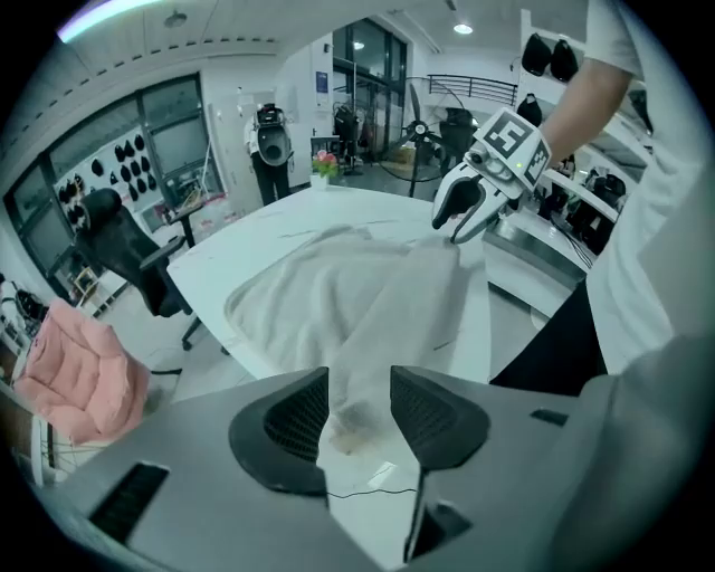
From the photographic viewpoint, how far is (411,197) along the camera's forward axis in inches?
54.22

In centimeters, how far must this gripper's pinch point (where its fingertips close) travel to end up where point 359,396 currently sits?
6.9

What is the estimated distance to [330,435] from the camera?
0.13 metres

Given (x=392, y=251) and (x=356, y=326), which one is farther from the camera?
(x=392, y=251)

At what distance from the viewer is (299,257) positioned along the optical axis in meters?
0.31

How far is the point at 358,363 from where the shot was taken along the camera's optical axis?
172mm

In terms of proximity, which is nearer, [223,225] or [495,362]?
[495,362]

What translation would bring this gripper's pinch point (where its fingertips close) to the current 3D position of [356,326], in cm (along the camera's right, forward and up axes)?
(-1.0, 9.4, 0.2)

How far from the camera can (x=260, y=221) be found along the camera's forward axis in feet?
1.47

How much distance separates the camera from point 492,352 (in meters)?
0.87

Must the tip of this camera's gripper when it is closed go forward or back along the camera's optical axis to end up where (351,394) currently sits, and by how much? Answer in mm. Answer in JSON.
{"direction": "forward", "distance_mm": 40}

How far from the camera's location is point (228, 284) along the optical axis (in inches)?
10.30

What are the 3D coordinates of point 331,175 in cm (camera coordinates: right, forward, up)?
(-11.1, 61.3, 44.6)

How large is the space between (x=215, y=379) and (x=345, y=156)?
4405 mm

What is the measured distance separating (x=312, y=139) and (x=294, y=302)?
3.63 metres

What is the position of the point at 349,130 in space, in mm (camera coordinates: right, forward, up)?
(-206, 2964, 3459)

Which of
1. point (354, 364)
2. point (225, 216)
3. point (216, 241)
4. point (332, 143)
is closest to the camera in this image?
point (354, 364)

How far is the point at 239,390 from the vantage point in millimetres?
67

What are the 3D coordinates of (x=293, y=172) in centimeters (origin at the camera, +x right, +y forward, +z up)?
(-111.0, 245.9, 192.4)

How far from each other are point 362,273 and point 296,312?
4.75 inches

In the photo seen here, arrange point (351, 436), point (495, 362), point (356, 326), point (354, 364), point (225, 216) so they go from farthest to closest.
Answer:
1. point (225, 216)
2. point (495, 362)
3. point (356, 326)
4. point (354, 364)
5. point (351, 436)

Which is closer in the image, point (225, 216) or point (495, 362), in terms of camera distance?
point (495, 362)

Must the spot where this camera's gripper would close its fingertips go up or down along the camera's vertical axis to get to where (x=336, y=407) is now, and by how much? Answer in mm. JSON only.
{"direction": "down", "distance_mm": 65}

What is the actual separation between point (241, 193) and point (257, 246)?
2639 millimetres

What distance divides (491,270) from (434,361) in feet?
4.68

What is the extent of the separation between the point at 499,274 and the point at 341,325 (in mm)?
1519

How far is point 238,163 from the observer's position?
5.875 ft
